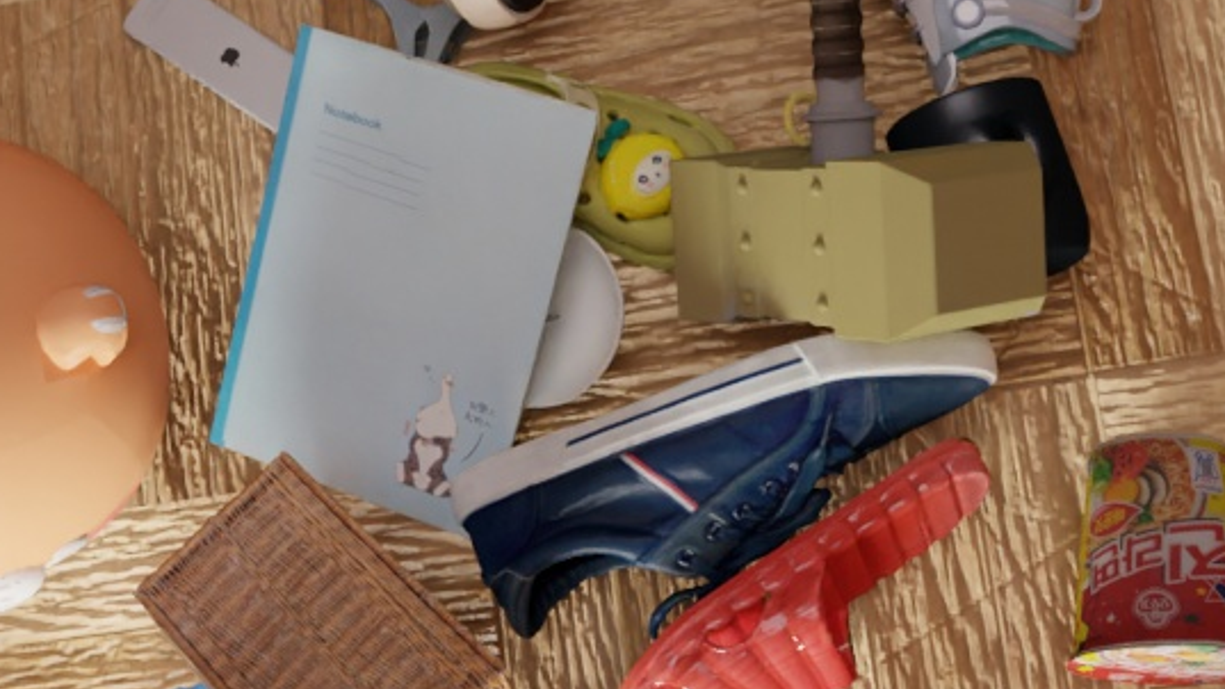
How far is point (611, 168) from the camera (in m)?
1.125
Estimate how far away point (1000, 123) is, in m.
1.036
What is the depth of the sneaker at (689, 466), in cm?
108.2
